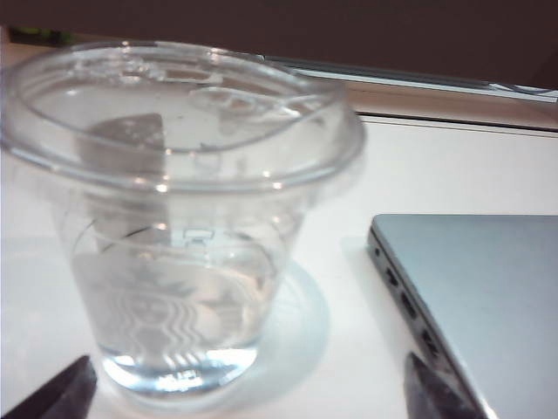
Along the approach direction, how far must the gripper still advance to reach the silver laptop? Reply in plain English.
Answer: I'd say 9.1 centimetres.
How far should the hand move laterally to line up with the silver laptop? Reply in plain English.
Answer: My estimate is 10.0 centimetres to the right.
